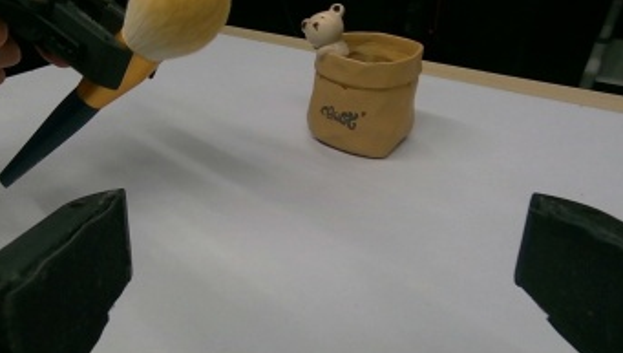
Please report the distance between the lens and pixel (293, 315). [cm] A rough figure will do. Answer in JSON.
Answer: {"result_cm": 20}
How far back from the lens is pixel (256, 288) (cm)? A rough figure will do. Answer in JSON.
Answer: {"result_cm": 21}
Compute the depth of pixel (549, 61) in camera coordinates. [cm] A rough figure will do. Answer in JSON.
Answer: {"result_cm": 138}
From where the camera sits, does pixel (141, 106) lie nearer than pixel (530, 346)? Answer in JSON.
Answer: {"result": false}
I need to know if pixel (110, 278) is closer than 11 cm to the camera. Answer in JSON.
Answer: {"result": true}
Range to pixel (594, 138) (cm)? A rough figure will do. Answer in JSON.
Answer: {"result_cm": 32}
